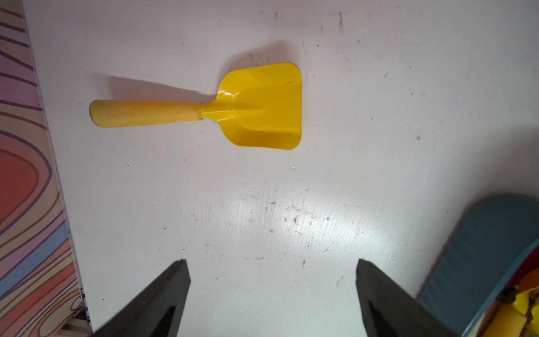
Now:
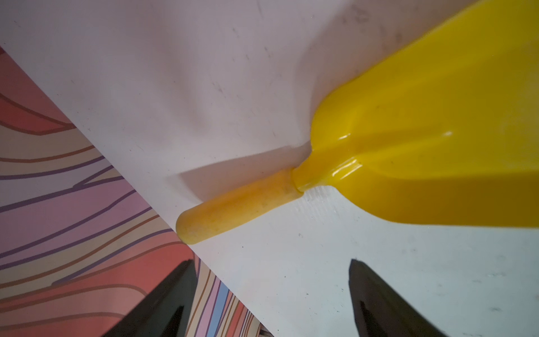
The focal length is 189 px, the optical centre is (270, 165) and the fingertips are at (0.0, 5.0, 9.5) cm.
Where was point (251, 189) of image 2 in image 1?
[172, 102]
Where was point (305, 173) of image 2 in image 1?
[208, 107]
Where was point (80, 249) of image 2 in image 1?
out of view
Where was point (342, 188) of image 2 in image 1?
[222, 125]
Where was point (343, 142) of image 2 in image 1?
[231, 101]
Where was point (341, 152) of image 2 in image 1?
[228, 105]
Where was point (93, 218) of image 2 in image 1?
out of view
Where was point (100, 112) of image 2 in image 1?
out of view
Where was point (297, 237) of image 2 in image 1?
[180, 161]
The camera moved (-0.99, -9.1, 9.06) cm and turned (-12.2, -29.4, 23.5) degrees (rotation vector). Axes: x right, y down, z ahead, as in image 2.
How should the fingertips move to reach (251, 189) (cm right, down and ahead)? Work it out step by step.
Match in image 1: (172, 102)
Lens distortion: small
With the camera's turn undone = (172, 102) rotated by (12.2, 29.4, -23.5) degrees = (249, 91)
Disparity in y = 91 - 189 = -98 px
Pixels from centre = 91 - 165 = -74 px
Depth = (focal length * move down - pixels from centre * move ahead) / disparity = (189 * (-9.1) - (-74) * 9.06) / (-98) = (-1719.9 - (-670.44)) / (-98) = -1049.46 / (-98) = 10.7 cm
Right of the camera = (x - centre x) * depth / focal length = (251 - 270) * 10.7 / 189 = -1.1 cm
Down from the camera = (y - centre y) * depth / focal length = (189 - 165) * 10.7 / 189 = 1.4 cm
From the fingertips = (right, down, depth) - fingertips = (-1.1, 1.4, 10.7) - (0.0, 5.0, 9.5) = (-1.1, -3.6, 1.2) cm
Between the fingers? no
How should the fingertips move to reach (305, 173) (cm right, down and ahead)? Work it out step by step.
Match in image 1: (208, 107)
Lens distortion: small
With the camera's turn undone = (208, 107) rotated by (12.2, 29.4, -23.5) degrees = (277, 76)
Disparity in y = 76 - 173 = -97 px
Pixels from centre = 76 - 165 = -89 px
Depth = (focal length * move down - pixels from centre * move ahead) / disparity = (189 * (-9.1) - (-89) * 9.06) / (-97) = (-1719.9 - (-806.34)) / (-97) = -913.56 / (-97) = 9.4 cm
Right of the camera = (x - centre x) * depth / focal length = (305 - 270) * 9.4 / 189 = 1.7 cm
Down from the camera = (y - centre y) * depth / focal length = (173 - 165) * 9.4 / 189 = 0.4 cm
From the fingertips = (right, down, depth) - fingertips = (1.7, 0.4, 9.4) - (0.0, 5.0, 9.5) = (1.7, -4.6, -0.1) cm
Between the fingers? no
